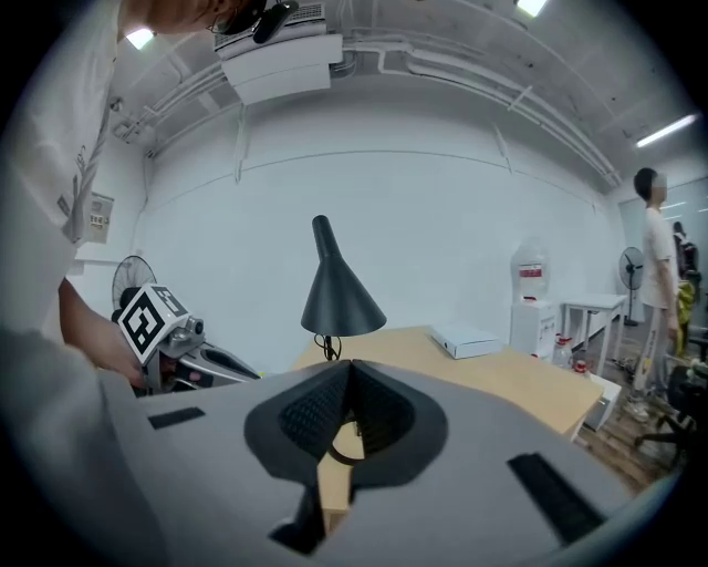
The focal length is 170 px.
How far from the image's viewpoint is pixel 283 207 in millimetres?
1178

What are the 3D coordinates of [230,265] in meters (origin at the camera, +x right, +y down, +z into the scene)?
(-1.014, -0.124, 1.185)

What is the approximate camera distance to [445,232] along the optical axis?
1156 mm

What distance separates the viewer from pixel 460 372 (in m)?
0.50

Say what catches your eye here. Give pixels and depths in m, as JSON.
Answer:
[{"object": "lamp", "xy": [341, 291], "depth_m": 0.260}, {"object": "white box", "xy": [468, 341], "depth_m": 0.604}]

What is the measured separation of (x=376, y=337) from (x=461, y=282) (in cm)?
78.0

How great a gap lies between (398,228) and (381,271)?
344 mm

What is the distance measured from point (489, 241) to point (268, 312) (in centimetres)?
187.2

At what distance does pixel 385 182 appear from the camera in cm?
116.4

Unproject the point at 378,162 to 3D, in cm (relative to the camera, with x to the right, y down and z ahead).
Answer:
(19.8, -94.7, 116.6)

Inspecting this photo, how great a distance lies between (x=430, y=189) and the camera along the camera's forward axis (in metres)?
1.16

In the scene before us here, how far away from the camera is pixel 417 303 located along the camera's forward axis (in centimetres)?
115.7

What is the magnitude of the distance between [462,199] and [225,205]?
2040mm

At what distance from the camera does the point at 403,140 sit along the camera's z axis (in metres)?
1.17

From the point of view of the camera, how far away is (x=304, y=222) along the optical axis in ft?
3.85
